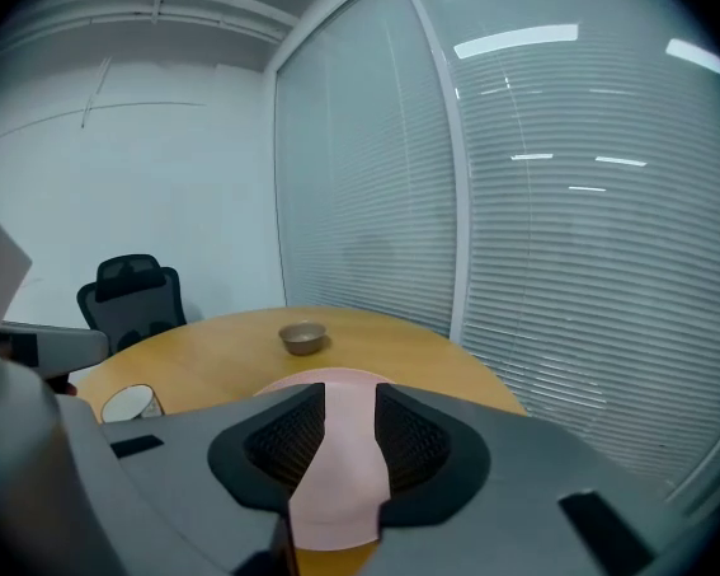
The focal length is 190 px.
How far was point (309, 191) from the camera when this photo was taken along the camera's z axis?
0.866 meters

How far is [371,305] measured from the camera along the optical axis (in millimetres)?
737

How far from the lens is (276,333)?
51.9 cm

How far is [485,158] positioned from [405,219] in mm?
286

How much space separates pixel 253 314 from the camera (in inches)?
26.61

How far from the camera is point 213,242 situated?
1.049 meters

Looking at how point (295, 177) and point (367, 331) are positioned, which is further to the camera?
point (295, 177)

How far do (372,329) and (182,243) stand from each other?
1267mm

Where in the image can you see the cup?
[130, 403]

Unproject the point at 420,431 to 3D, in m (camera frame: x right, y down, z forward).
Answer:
(0.024, 0.056, 0.063)

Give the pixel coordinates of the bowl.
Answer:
(305, 337)

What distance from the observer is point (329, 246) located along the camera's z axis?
2.744 feet

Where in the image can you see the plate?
(335,469)

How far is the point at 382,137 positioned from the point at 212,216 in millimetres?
1148

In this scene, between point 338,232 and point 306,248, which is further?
point 306,248

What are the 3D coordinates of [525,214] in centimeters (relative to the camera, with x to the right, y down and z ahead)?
(38.5, -16.9, 34.9)

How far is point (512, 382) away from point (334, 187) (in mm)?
931

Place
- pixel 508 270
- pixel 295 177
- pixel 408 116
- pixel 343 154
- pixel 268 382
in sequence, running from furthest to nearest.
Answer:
pixel 295 177, pixel 343 154, pixel 408 116, pixel 508 270, pixel 268 382

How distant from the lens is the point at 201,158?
883 millimetres

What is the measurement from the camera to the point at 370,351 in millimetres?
424
